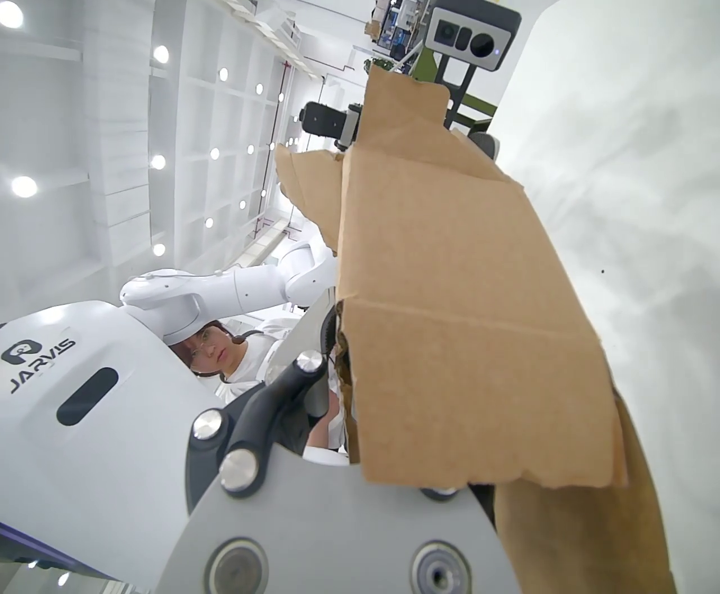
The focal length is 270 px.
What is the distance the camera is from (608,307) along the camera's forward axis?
0.699ft

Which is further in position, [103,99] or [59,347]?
[103,99]

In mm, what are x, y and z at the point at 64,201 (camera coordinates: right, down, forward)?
(-3613, -1084, 3087)

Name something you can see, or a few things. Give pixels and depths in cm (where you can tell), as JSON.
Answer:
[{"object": "tabletop", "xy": [620, 167], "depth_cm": 22.7}, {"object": "carton", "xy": [450, 292]}]

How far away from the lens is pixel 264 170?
22.408 ft

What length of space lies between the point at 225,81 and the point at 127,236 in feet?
10.716

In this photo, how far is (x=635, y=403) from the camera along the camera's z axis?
0.567 feet

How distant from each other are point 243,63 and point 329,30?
1.897 metres

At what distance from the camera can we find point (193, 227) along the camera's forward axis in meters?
5.146

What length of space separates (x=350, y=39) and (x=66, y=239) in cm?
512.2

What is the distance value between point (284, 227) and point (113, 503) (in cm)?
700.8

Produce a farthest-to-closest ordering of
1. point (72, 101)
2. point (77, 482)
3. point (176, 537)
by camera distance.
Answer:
point (72, 101)
point (176, 537)
point (77, 482)

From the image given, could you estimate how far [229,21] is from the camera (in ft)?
13.635

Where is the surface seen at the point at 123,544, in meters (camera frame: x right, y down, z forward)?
(-0.218, 0.246, 0.224)

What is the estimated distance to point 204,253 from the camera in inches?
223.93

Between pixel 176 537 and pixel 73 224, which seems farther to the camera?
pixel 73 224

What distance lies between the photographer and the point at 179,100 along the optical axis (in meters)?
3.871

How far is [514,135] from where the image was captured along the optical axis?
41.3 cm
